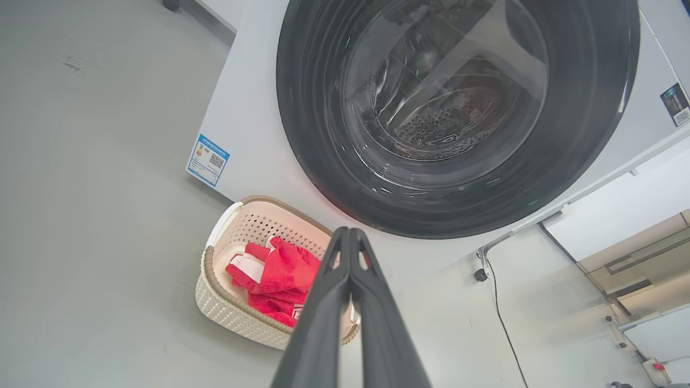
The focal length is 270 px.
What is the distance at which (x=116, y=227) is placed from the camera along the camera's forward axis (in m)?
0.427

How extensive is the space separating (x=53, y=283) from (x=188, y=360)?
0.699 ft

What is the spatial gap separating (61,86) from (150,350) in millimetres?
557

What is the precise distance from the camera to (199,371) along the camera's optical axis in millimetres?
386

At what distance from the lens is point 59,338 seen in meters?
0.308

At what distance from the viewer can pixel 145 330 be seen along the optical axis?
374 mm

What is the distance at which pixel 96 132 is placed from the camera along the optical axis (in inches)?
19.72

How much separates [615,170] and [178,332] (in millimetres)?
673

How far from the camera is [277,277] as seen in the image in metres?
0.425

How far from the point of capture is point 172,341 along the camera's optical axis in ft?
1.271

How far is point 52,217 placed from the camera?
375mm

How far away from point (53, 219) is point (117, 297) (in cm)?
15.6

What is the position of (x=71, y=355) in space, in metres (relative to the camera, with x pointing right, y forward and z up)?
(-0.343, 0.306, -0.207)

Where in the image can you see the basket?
[215,302]

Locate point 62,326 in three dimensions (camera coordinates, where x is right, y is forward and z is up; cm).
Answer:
(-36.4, 31.6, -17.6)
